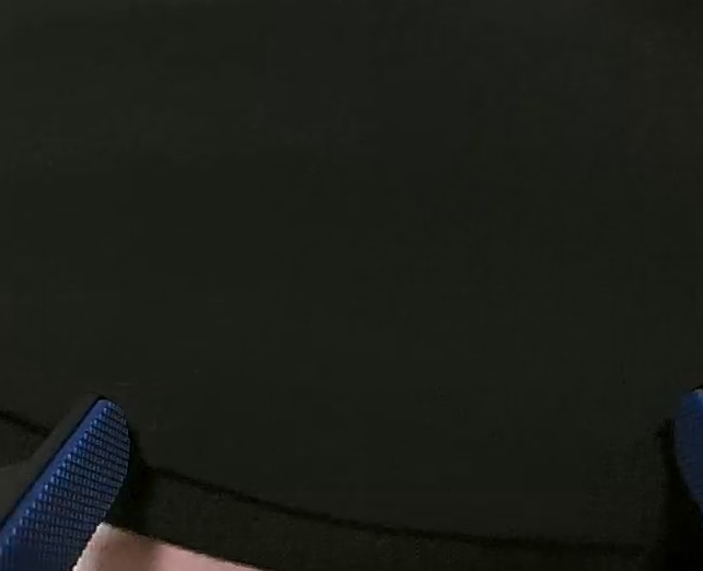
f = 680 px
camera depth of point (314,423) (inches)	5.1
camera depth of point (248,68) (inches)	6.8
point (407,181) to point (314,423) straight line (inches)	2.3
